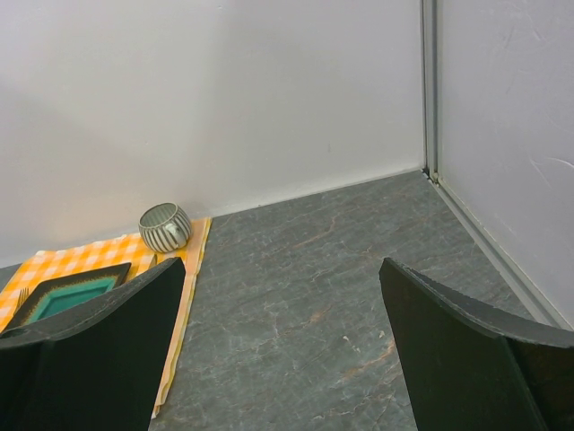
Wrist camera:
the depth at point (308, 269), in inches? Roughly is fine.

23 in

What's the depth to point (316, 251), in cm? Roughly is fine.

62 cm

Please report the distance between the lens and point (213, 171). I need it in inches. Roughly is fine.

31 in

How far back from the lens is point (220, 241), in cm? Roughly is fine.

72 cm

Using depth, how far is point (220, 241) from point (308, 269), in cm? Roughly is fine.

22 cm

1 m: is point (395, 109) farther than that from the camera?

no

